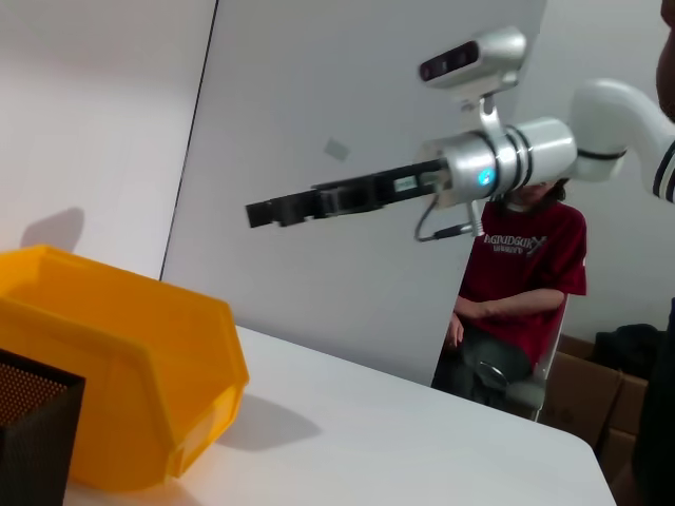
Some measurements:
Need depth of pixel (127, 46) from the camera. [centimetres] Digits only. 65.1
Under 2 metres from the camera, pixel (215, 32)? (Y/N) Y.
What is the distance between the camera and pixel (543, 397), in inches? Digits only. 81.8
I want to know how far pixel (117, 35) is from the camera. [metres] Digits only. 0.628
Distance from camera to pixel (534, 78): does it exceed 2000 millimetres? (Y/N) Y.
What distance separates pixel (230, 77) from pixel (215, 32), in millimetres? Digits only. 58
